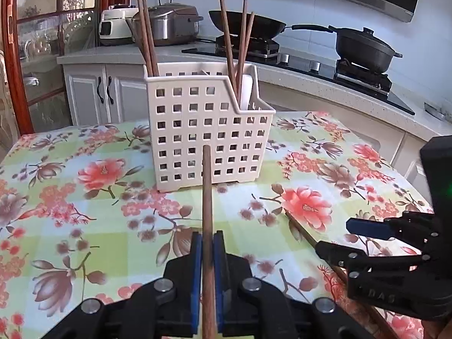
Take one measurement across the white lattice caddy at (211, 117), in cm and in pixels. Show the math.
Physical size ≈ 16.1 cm
Edges: (206, 62), (218, 183)
Size in the image = √((218 - 206)² + (183 - 62)²) = 122 px
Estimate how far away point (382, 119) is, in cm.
48.6
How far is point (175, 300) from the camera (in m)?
0.073
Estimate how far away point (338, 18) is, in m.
0.790
